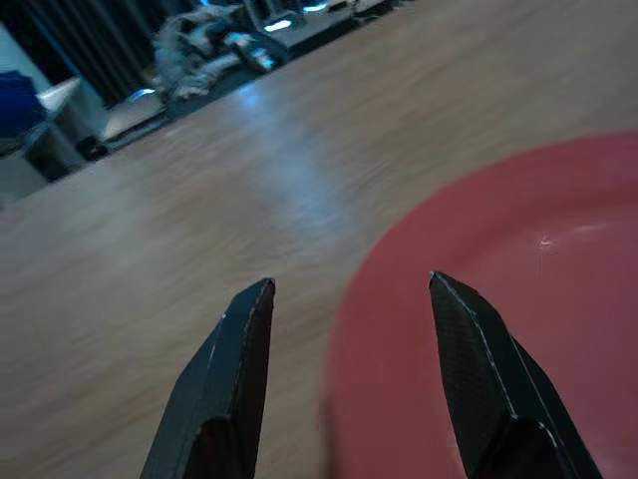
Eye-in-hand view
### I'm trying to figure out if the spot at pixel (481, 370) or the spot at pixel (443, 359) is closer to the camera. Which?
spot at pixel (481, 370)

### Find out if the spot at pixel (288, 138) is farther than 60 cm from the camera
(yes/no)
No.

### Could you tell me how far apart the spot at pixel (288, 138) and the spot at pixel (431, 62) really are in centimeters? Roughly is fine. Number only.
14

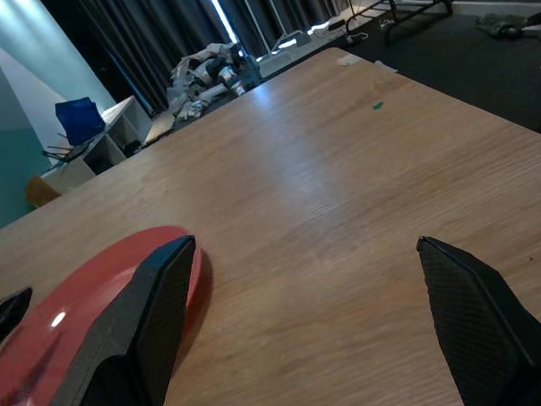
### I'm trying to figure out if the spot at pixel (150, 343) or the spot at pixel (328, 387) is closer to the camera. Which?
spot at pixel (150, 343)

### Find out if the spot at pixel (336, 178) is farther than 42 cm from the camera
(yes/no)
No.

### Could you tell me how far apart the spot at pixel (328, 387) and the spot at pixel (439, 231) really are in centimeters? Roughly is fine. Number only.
11

